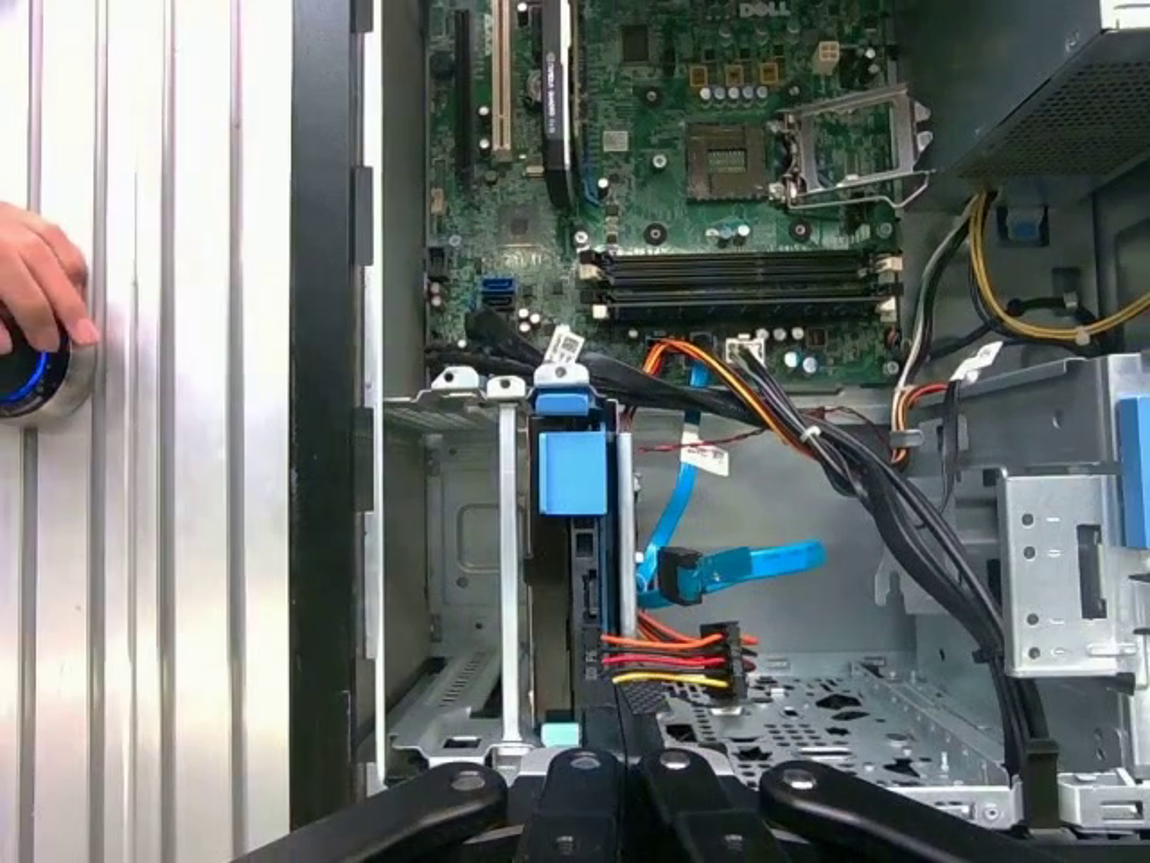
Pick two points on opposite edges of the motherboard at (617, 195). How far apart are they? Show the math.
Physical size ~ 23.0 cm
Opposite edges: (430, 195), (881, 195)
Size in pixels = 881 - 430 = 451 px
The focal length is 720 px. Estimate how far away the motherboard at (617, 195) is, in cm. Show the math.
Distance from the camera = focal length * physical size / size in pixels = 720 * 23.0 / 451 = 36.7 cm
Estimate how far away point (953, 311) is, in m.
0.371
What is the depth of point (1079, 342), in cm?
31.3
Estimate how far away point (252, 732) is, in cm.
38.6
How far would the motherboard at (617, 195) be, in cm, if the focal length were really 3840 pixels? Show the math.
Distance from the camera = focal length * physical size / size in pixels = 3840 * 23.0 / 451 = 195.8 cm
